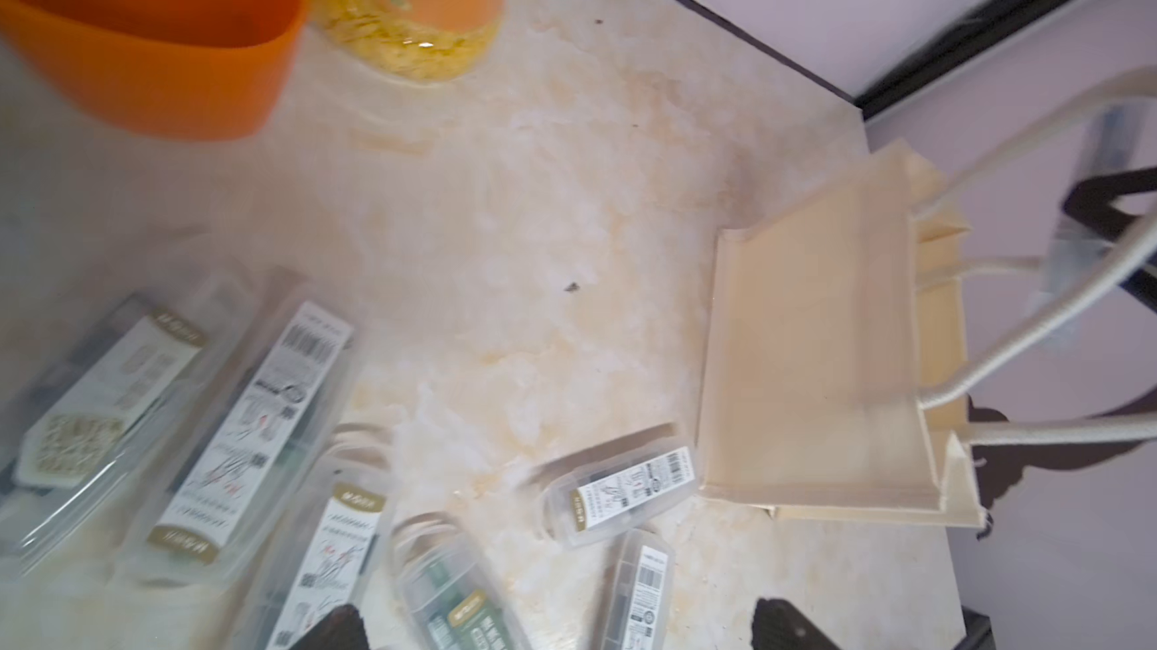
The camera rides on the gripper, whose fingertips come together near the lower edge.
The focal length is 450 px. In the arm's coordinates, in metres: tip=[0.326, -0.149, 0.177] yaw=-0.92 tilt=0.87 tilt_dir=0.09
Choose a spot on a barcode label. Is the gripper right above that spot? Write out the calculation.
Barcode label: pixel (308, 343)
Spot straight below the gripper: (389, 554)
Gap right in the image ≈ -0.048 m
Gap up in the image ≈ 0.092 m
Image right, in the arm's axes = (cos(yaw), sin(yaw)) = (cos(-0.92), sin(-0.92)) = (0.606, -0.796)
Image up, in the arm's axes = (-sin(yaw), cos(yaw)) = (0.796, 0.606)
Move = gap right · image right + gap up · image up = -0.048 · (0.606, -0.796) + 0.092 · (0.796, 0.606) = (0.044, 0.094) m
Goal = tip + move = (0.326, -0.149) + (0.044, 0.094) = (0.370, -0.055) m
Length of the move = √(0.044² + 0.094²) = 0.104 m
Lined up (within 0.02 m)? 0.104 ≥ 0.02, so no
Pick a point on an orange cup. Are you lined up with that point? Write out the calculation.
Orange cup: pixel (172, 67)
Spot straight below the gripper: (389, 554)
Gap right in the image ≈ -0.101 m
Gap up in the image ≈ 0.163 m
Image right, in the arm's axes = (cos(yaw), sin(yaw)) = (cos(-0.92), sin(-0.92)) = (0.606, -0.796)
Image up, in the arm's axes = (-sin(yaw), cos(yaw)) = (0.796, 0.606)
Move = gap right · image right + gap up · image up = -0.101 · (0.606, -0.796) + 0.163 · (0.796, 0.606) = (0.069, 0.179) m
Goal = tip + move = (0.326, -0.149) + (0.069, 0.179) = (0.395, 0.030) m
Length of the move = √(0.069² + 0.179²) = 0.192 m
Lined up (within 0.02 m)? 0.192 ≥ 0.02, so no
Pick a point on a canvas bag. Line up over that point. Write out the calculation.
Canvas bag: pixel (826, 438)
Spot straight below the gripper: (389, 554)
Gap right in the image ≈ 0.242 m
Gap up in the image ≈ 0.060 m
Image right, in the arm's axes = (cos(yaw), sin(yaw)) = (cos(-0.92), sin(-0.92)) = (0.606, -0.796)
Image up, in the arm's axes = (-sin(yaw), cos(yaw)) = (0.796, 0.606)
Move = gap right · image right + gap up · image up = 0.242 · (0.606, -0.796) + 0.060 · (0.796, 0.606) = (0.194, -0.156) m
Goal = tip + move = (0.326, -0.149) + (0.194, -0.156) = (0.520, -0.305) m
Length of the move = √(0.194² + (-0.156)²) = 0.249 m
Lined up already (within 0.02 m)? 0.249 ≥ 0.02, so no
